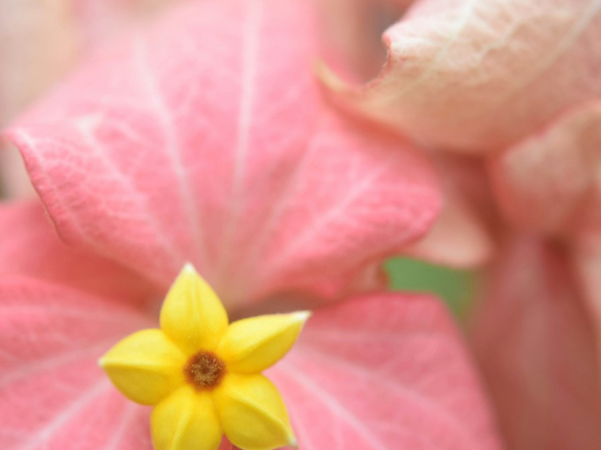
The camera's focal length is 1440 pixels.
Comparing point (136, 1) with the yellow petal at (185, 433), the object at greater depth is point (136, 1).
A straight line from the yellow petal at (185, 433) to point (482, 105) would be 0.05 meters long.
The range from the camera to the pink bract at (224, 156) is 0.15 meters.
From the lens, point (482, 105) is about 0.15 meters away.
